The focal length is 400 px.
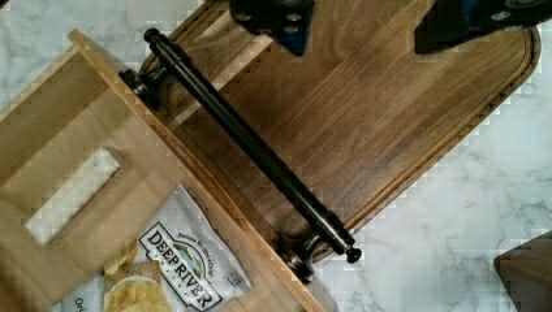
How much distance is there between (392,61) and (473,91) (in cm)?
9.2

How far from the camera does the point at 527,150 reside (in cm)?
43.5

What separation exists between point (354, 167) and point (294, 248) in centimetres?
12.9

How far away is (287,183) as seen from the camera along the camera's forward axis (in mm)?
375

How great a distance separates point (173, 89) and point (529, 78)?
0.391 meters

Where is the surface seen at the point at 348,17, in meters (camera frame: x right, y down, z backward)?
(0.075, -0.153, -0.459)

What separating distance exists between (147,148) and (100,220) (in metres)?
0.093

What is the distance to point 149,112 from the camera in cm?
36.6

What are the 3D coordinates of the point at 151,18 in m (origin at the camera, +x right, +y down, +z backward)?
(-0.156, -0.160, -0.483)

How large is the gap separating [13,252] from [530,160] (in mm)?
575

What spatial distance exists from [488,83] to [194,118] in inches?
12.84

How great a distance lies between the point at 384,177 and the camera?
437mm

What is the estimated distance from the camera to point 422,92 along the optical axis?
441 millimetres

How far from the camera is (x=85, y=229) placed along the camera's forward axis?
0.442m

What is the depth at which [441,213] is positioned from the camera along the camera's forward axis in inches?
17.30

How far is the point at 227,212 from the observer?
35.0 cm

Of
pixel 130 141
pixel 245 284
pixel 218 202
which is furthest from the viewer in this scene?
pixel 130 141

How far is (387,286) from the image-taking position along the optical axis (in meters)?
0.438

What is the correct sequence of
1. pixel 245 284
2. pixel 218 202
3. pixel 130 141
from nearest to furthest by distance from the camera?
1. pixel 218 202
2. pixel 245 284
3. pixel 130 141

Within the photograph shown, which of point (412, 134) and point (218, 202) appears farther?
point (412, 134)

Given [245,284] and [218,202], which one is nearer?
[218,202]

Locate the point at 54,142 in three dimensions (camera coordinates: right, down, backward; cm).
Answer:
(-25.8, -1.1, -45.5)

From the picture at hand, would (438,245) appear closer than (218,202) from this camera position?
No
